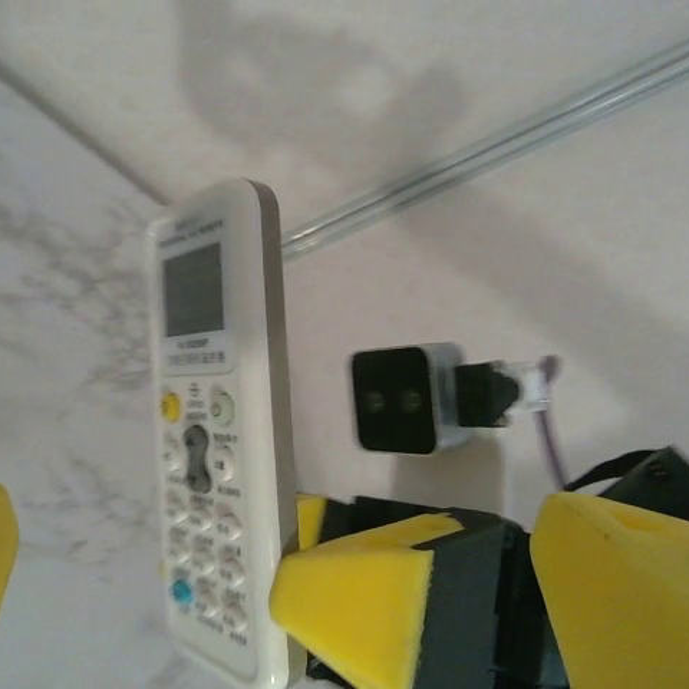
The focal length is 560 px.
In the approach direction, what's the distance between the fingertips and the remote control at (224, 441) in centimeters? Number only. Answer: 4.4
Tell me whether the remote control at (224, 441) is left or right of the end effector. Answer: left
